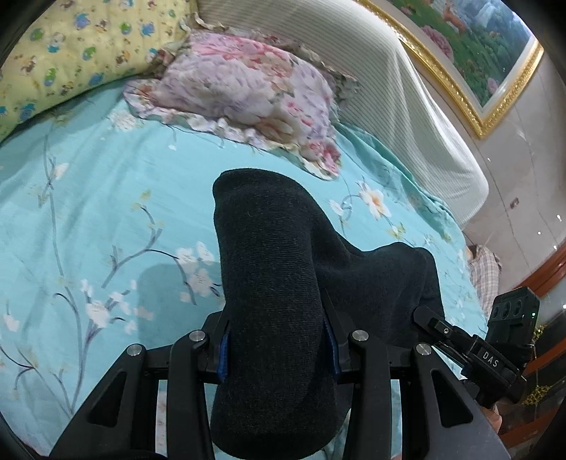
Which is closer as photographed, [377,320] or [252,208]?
[252,208]

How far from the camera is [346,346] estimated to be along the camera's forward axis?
0.07 metres

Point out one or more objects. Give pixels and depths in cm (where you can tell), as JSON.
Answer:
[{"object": "dark knit pants", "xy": [272, 269], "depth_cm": 8.4}, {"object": "striped headboard", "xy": [407, 88], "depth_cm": 43.3}, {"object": "turquoise flowered bedsheet", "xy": [106, 198], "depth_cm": 18.8}, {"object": "yellow patterned pillow", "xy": [64, 50]}, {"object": "pink flowered pillow", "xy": [255, 85], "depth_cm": 33.9}]

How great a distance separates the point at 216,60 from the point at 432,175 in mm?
782

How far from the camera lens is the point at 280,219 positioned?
0.308 feet

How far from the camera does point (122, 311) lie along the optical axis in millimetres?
148

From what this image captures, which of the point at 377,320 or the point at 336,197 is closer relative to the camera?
the point at 377,320

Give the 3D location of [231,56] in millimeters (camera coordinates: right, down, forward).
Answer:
(-93, -356, 316)

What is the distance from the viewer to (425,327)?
0.13 meters

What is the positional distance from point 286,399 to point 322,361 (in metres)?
0.02

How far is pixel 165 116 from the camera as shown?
294 millimetres

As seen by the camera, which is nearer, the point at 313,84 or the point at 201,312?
the point at 201,312

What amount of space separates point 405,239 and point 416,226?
127mm

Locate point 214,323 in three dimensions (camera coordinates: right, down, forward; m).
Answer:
(-0.027, 0.036, 0.083)

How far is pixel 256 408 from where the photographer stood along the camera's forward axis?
0.06m

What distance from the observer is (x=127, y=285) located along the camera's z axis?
16.4 centimetres

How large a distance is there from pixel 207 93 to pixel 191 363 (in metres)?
0.41

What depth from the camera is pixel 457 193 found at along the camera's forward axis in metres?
0.71
